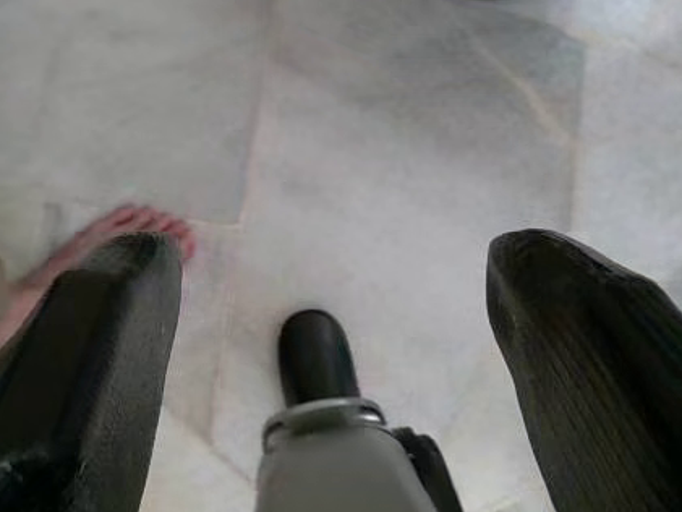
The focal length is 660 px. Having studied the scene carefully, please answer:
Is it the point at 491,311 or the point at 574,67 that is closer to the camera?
the point at 491,311

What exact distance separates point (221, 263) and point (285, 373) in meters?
0.126

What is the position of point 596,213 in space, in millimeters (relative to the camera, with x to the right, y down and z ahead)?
(250, -43, 668)

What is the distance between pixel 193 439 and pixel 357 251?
0.243 metres

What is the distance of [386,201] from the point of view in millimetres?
662

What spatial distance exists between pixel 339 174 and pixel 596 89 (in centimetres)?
27.4

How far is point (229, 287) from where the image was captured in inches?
25.77

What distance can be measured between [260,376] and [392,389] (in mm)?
129

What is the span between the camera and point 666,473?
0.209ft

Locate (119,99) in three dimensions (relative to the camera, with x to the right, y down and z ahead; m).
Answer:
(-0.235, -0.165, 0.671)

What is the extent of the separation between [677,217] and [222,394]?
1.568ft

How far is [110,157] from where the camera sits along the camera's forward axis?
2.185 ft

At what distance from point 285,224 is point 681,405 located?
603 mm

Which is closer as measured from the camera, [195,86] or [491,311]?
[491,311]

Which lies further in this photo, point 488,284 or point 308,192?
point 308,192

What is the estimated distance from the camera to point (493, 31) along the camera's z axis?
0.676 meters

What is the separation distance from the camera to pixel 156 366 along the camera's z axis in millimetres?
88

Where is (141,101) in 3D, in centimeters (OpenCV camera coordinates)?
(-21.0, -16.3, 67.1)

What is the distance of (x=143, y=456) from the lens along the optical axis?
0.273ft

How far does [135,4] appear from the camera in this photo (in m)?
0.679

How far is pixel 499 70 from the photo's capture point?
673 mm
